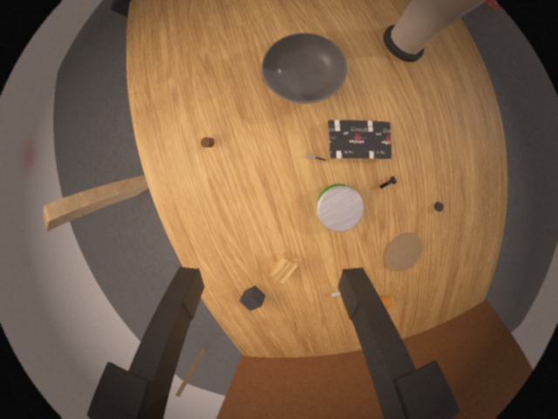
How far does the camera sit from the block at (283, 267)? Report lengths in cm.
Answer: Estimated at 37.9 cm.
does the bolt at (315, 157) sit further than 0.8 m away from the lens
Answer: no
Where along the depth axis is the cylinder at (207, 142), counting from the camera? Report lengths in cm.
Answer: Depth: 33.2 cm.
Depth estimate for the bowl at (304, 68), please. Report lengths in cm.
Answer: Estimated at 27.5 cm.
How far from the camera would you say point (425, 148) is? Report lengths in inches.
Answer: Roughly 10.9 in from the viewpoint.
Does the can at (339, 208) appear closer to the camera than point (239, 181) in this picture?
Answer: yes
